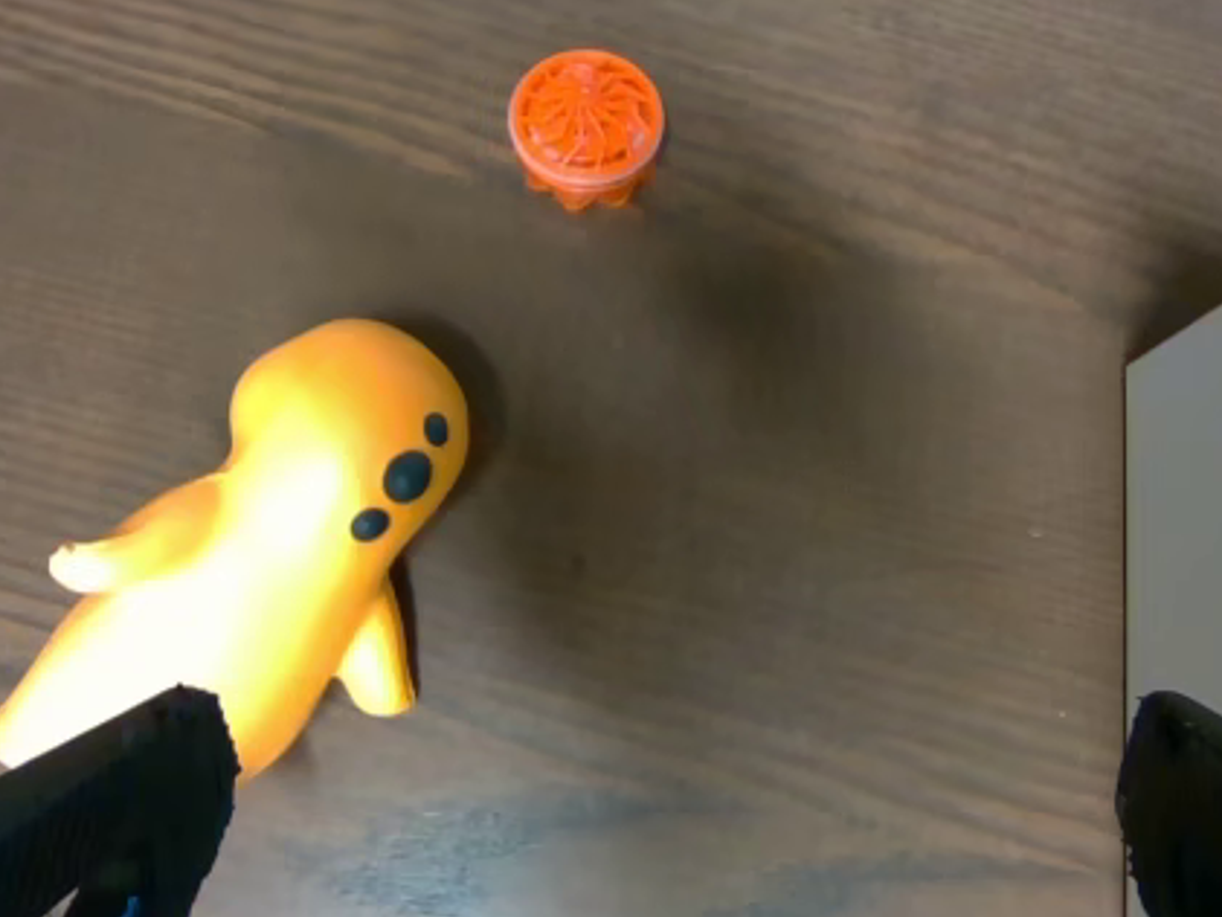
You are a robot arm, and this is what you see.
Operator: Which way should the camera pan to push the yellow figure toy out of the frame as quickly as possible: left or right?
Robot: Right
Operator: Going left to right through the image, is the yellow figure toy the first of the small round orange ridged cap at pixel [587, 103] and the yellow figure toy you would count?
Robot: Yes
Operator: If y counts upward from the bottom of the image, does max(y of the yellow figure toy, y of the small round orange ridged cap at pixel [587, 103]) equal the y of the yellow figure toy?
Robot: No
